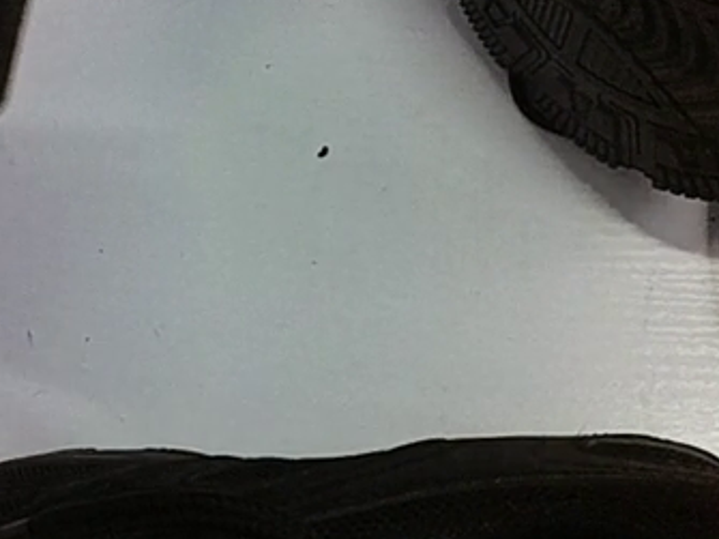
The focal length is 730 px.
**Question:** Between the surface at <471, 325> and the surface at <114, 159>, which is at greater depth?
**Answer:** the surface at <114, 159>

**Question:** What distance is the surface at <125, 275> from the camera at?
**Answer:** roughly 24.4 centimetres

**Question:** What distance separates the surface at <82, 286> from the camera?
**Answer:** roughly 24.6 centimetres

**Question:** Give me the range from the camera to the surface at <481, 95>.
**Answer:** roughly 25.1 centimetres

**Question:** how far is it the surface at <471, 325> to the surface at <82, 286>
**Answer:** roughly 13.5 centimetres

**Question:** How far does the camera sit from the surface at <378, 159>?
**Answer:** roughly 24.7 centimetres

